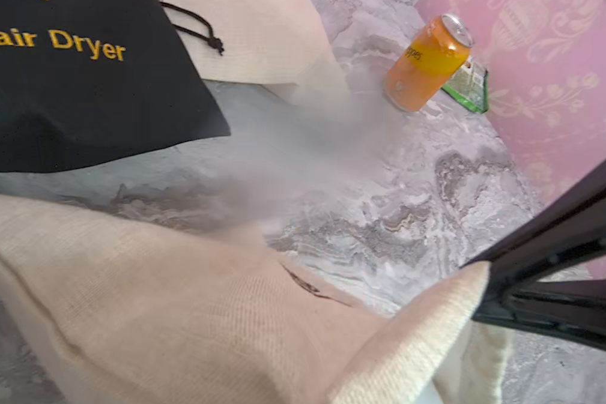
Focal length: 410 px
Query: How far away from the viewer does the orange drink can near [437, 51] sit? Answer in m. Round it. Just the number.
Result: 0.49
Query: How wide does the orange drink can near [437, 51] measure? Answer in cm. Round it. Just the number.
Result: 6
